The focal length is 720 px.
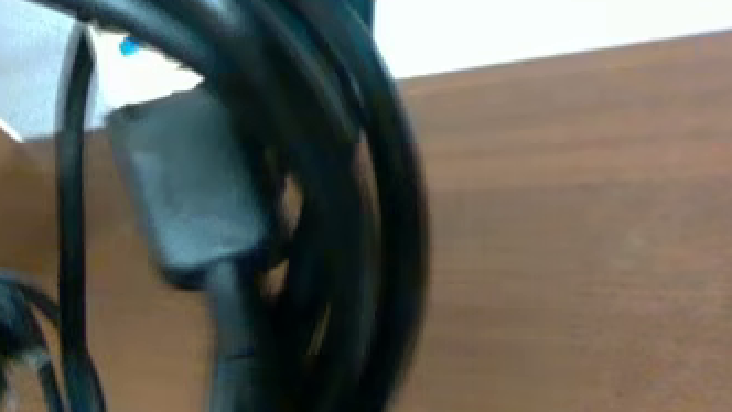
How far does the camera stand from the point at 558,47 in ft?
2.08

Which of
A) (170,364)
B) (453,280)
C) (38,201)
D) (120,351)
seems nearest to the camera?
(453,280)

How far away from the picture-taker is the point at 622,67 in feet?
1.93

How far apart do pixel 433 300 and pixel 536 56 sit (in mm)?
251

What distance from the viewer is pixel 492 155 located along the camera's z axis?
0.59 m

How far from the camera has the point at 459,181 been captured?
1.926 feet

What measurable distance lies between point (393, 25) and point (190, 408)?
15.07 inches

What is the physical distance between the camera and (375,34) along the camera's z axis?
26.88 inches

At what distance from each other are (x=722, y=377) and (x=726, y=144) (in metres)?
0.17

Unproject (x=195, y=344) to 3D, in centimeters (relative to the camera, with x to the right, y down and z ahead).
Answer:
(-14.8, 12.0, 59.9)

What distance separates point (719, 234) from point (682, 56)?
0.17 meters

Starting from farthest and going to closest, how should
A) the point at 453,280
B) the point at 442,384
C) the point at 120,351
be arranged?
the point at 120,351 > the point at 453,280 > the point at 442,384

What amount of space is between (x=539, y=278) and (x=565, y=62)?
216 millimetres

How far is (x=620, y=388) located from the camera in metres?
0.42

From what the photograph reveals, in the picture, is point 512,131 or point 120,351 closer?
point 512,131

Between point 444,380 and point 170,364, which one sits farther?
point 170,364

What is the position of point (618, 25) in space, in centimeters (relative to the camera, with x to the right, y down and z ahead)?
(19.6, -14.1, 60.1)

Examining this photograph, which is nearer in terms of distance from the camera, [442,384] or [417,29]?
[442,384]

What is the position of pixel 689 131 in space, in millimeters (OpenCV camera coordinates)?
(218, -50, 521)

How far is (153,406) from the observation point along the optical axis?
1.879 feet

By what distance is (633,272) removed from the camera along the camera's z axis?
0.47 m

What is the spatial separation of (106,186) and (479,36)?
47.4 centimetres

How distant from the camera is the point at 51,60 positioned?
2.863 ft
